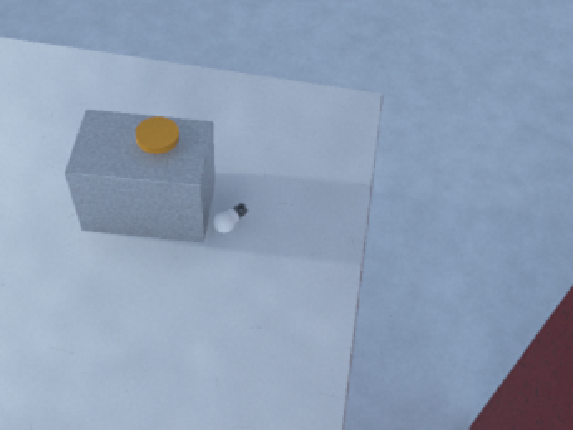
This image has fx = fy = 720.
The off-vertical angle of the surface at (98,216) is 0 deg.
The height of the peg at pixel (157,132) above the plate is 0.7 cm.
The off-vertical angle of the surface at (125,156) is 90 deg.
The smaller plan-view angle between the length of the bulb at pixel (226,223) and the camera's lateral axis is 43 deg.
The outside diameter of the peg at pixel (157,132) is 3.6 cm.
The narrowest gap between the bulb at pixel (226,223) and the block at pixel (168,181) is 0.6 cm.
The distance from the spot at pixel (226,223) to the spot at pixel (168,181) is 7.7 cm.
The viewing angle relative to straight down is 38 deg.
